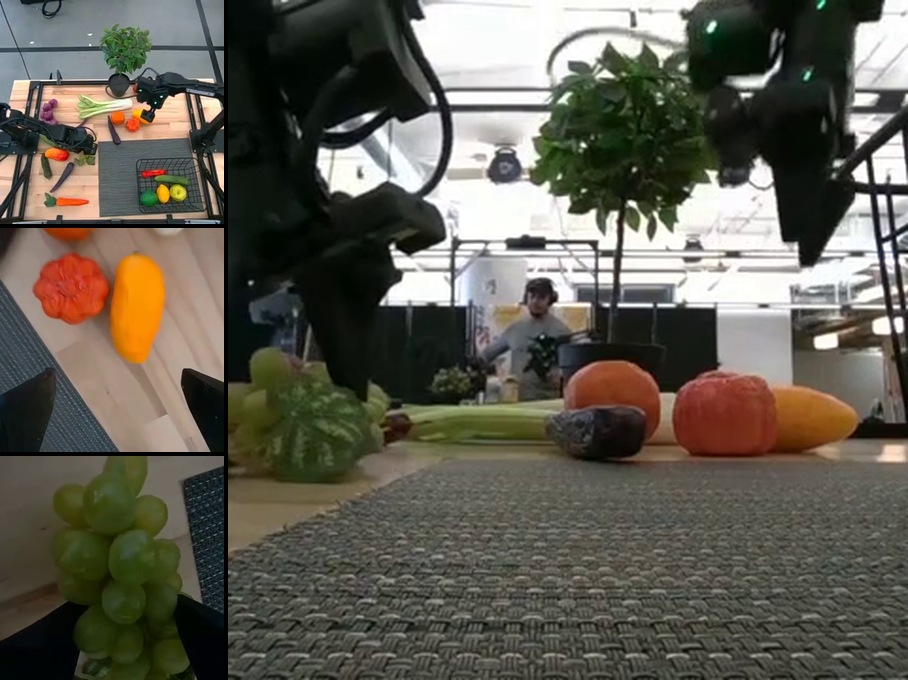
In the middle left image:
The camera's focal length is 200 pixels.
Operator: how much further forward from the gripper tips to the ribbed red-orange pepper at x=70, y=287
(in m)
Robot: Approx. 0.109 m.
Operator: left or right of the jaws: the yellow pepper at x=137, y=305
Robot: Right.
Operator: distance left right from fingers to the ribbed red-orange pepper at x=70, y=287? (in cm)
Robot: 4.3 cm to the left.
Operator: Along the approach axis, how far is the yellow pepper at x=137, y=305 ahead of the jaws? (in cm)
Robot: Approx. 11.0 cm.
